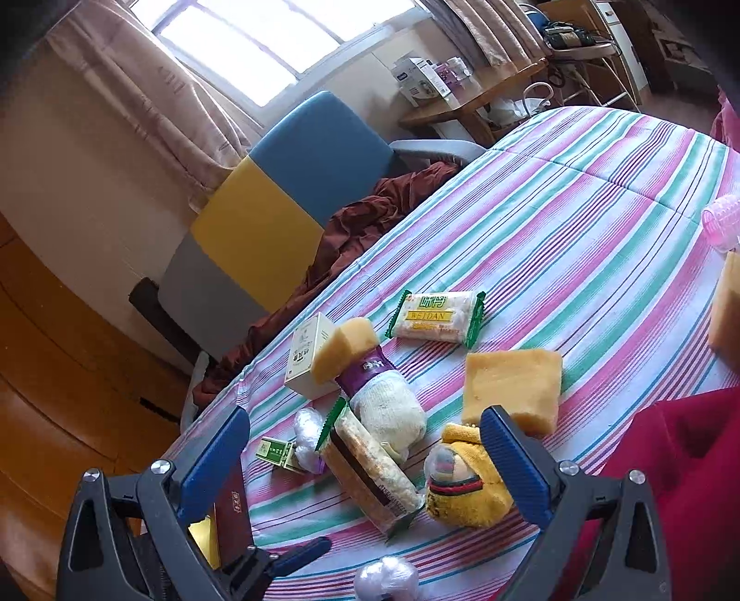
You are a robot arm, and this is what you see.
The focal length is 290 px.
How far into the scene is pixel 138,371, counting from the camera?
about 47.0 in
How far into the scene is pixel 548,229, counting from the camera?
about 9.6 in
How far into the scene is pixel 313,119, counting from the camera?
about 31.0 in
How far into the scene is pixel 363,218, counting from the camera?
about 24.9 in
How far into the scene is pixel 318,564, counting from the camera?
about 7.7 in
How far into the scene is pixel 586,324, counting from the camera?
about 6.8 in
